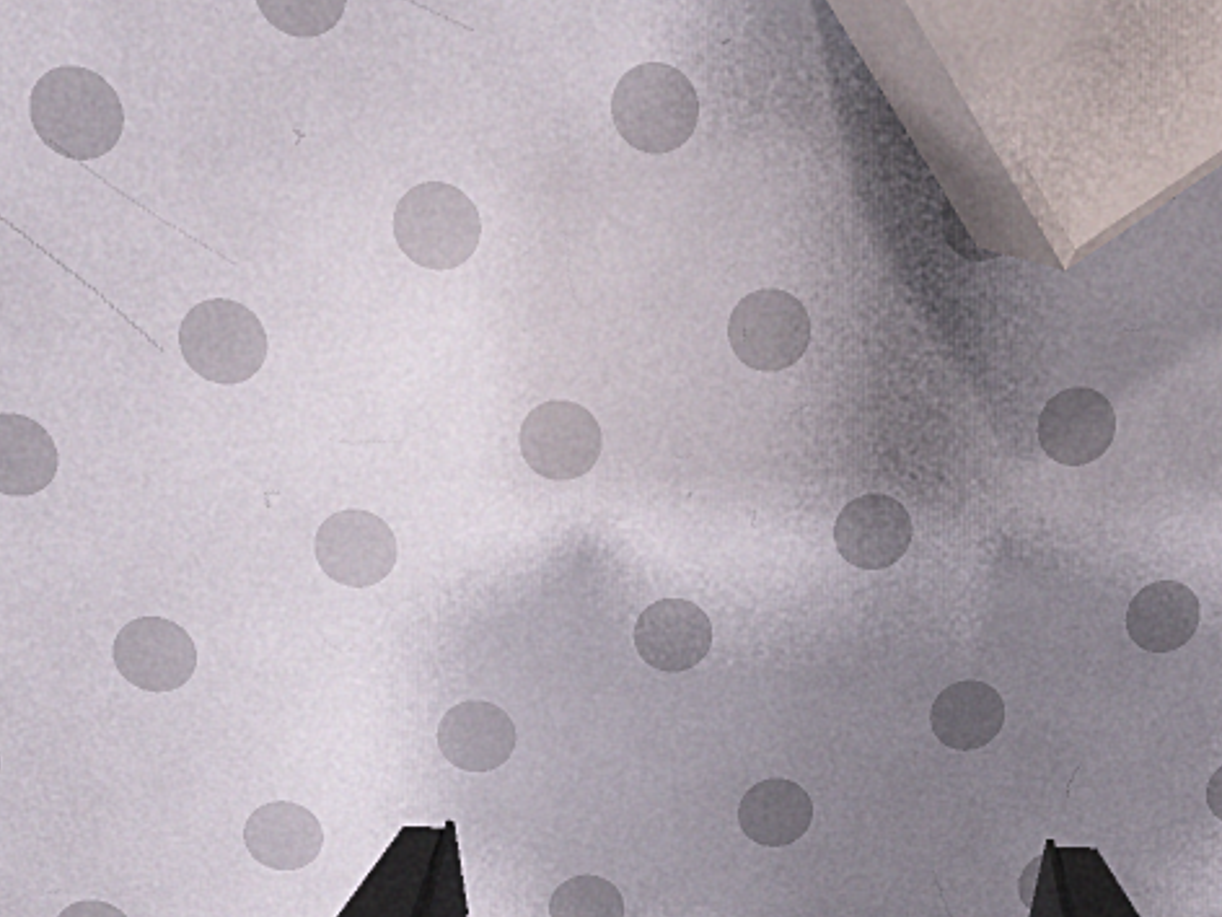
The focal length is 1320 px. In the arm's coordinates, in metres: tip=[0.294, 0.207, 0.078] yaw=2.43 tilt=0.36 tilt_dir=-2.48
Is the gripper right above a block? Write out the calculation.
Block: pixel (1096, 16)
Where the gripper would land: (720, 623)
Error right in the image ≈ 0.029 m
Error up in the image ≈ 0.072 m
Image right, in the arm's axes = (cos(yaw), sin(yaw)) = (cos(2.43), sin(2.43)) = (-0.757, 0.653)
Image up, in the arm's axes = (-sin(yaw), cos(yaw)) = (-0.653, -0.757)
Move = error right × image right + error up × image up = 0.029 × (-0.757, 0.653) + 0.072 × (-0.653, -0.757) = (-0.069, -0.036) m
New position = tip + move = (0.294, 0.207) + (-0.069, -0.036) = (0.225, 0.171) m
Length of the move = √((-0.069)² + (-0.036)²) = 0.078 m
Lined up (within 0.02 m)? 0.078 ≥ 0.02, so no
